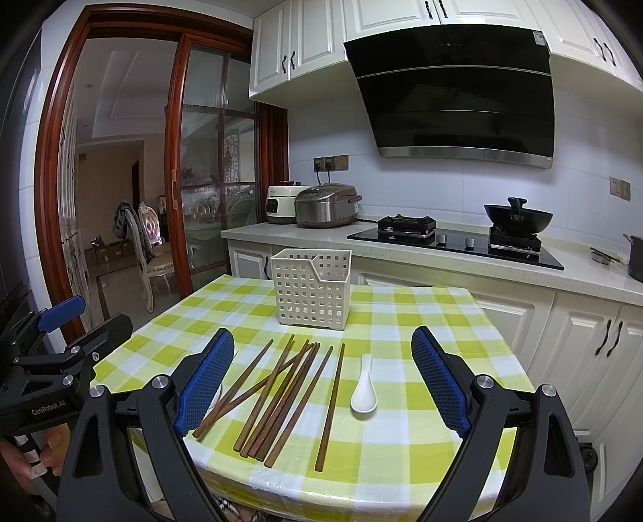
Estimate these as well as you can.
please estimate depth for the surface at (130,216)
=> 174.8 centimeters, roughly.
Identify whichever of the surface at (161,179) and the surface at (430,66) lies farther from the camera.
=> The surface at (161,179) is farther.
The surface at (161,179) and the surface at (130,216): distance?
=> Estimated: 261.5 centimeters.
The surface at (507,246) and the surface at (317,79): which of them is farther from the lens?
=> I think the surface at (317,79).
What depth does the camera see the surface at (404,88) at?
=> 85.2 centimeters, roughly.
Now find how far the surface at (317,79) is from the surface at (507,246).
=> About 121.3 centimeters, straight-line.
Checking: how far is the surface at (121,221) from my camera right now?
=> The depth is 174.6 centimeters.
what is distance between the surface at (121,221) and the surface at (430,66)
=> approx 259.8 centimeters
